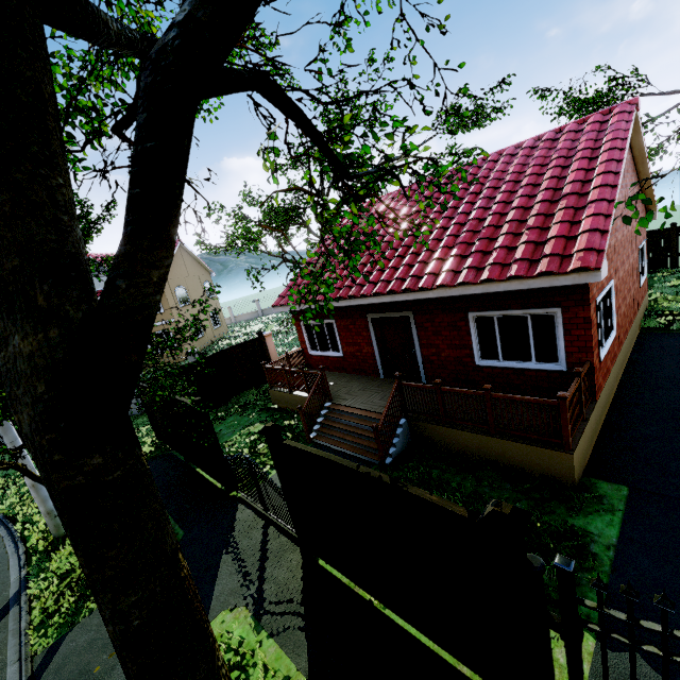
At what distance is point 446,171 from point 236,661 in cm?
754

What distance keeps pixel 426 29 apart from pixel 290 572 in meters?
9.59

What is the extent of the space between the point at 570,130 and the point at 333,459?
10.9 m

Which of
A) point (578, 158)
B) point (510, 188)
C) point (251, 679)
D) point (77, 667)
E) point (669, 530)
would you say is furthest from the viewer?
point (510, 188)

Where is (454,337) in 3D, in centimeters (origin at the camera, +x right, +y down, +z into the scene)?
(304, -7, 905)

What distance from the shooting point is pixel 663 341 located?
10727 mm

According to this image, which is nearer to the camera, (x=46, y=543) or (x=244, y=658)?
(x=244, y=658)

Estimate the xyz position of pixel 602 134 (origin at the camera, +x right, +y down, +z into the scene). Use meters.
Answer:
(6.55, -5.12, 8.47)

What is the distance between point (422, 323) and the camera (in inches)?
379

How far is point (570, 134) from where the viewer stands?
9250 mm

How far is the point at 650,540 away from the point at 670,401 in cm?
449

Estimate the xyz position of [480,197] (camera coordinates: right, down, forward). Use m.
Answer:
(3.99, -4.05, 9.63)

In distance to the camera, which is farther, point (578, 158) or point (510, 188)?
point (510, 188)

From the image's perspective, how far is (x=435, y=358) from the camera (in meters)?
9.71

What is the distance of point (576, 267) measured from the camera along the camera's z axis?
606 centimetres

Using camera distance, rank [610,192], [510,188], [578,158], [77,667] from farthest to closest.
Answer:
[510,188] → [578,158] → [610,192] → [77,667]

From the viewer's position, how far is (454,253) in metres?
8.51

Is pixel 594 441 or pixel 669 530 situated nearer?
pixel 669 530

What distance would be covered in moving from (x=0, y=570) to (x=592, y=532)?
1271 cm

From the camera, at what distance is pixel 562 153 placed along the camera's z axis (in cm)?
873

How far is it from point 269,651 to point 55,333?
218 inches

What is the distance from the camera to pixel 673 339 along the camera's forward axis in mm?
10711

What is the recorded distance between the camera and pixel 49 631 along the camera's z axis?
6.19 m
